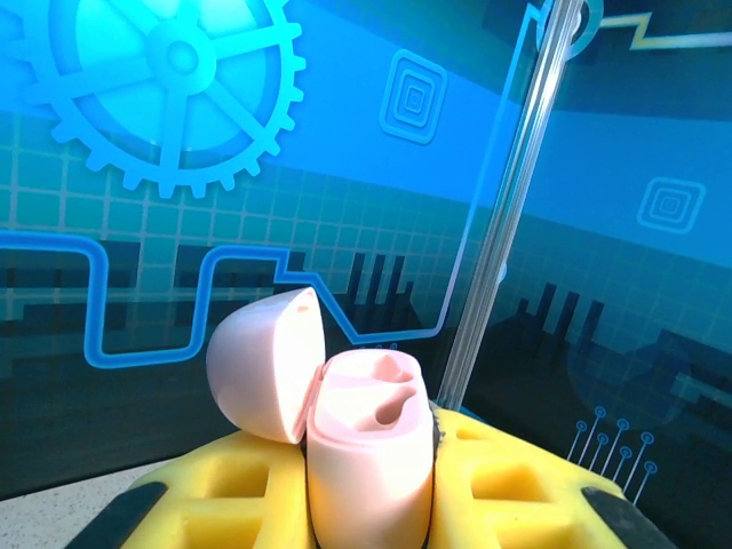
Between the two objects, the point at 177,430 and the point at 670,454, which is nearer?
the point at 177,430

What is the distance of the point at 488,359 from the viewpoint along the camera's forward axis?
89.4cm

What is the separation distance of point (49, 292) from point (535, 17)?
2.723 ft

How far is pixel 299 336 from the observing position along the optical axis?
81 millimetres

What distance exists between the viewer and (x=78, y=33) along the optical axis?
1.306ft

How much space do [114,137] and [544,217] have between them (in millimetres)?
685

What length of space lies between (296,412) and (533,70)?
0.883 meters

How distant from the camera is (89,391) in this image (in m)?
0.499

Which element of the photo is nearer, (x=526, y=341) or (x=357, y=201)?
(x=357, y=201)

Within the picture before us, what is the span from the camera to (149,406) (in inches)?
21.61

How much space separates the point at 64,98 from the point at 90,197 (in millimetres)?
92

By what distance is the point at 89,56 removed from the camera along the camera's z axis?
408mm

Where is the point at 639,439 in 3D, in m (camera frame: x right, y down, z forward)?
(0.424, 0.257, 0.682)

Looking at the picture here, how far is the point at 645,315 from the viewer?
681 mm

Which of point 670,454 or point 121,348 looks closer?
point 121,348

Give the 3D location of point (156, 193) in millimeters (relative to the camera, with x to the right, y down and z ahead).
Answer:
(-228, -87, 481)

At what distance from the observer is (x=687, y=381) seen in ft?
2.090

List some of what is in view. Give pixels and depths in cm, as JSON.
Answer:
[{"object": "pale pink charging case", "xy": [366, 456], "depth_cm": 6.0}]
